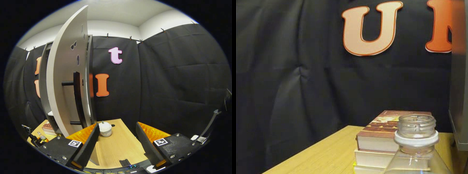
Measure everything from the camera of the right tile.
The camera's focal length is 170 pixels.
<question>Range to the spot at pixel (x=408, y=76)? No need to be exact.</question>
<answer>74 cm</answer>
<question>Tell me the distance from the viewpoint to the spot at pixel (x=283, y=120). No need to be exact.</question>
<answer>87 cm</answer>
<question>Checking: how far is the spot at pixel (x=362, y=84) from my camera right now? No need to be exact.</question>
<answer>87 cm</answer>
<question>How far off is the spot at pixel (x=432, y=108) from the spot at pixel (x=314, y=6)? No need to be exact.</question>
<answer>99 cm</answer>
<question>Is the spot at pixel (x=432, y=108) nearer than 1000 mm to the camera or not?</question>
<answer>Yes</answer>
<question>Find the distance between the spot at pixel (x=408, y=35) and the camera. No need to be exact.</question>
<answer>72 cm</answer>
